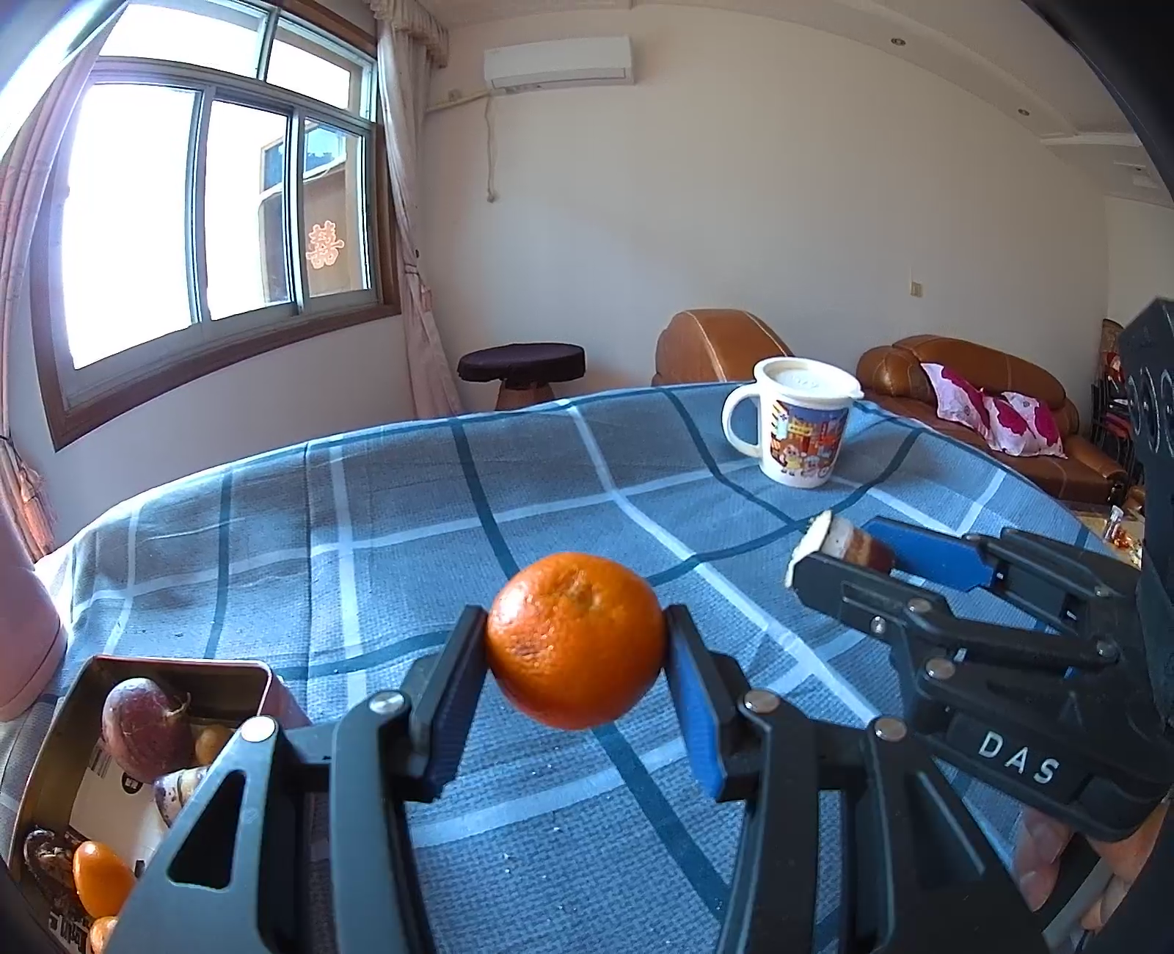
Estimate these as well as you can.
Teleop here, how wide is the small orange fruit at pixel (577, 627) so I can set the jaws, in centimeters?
4.3
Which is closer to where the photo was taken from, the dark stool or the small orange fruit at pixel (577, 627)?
small orange fruit
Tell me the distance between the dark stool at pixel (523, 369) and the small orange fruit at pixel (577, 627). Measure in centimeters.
190.6
